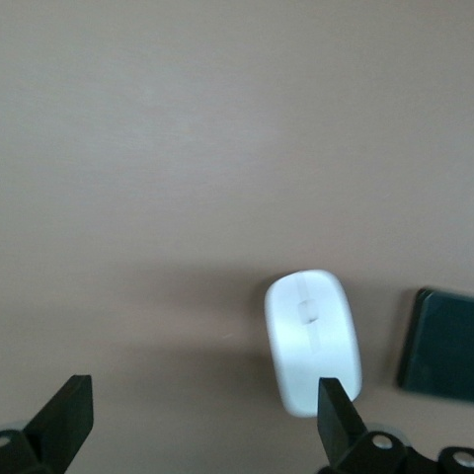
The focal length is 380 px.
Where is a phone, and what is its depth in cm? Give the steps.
Location: (456, 344)
Endpoints: (441, 397), (467, 295)
Size in the image = √((467 − 441)² + (397 − 295)²) = 105 px
Real size ≈ 8.3 cm
Depth = focal length × real size / size in the image = 380 × 8.3 / 105 = 30.0 cm
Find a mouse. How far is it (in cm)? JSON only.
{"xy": [311, 336], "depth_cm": 27.6}
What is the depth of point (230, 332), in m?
0.300
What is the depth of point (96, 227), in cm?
28.8
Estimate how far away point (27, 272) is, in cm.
29.0
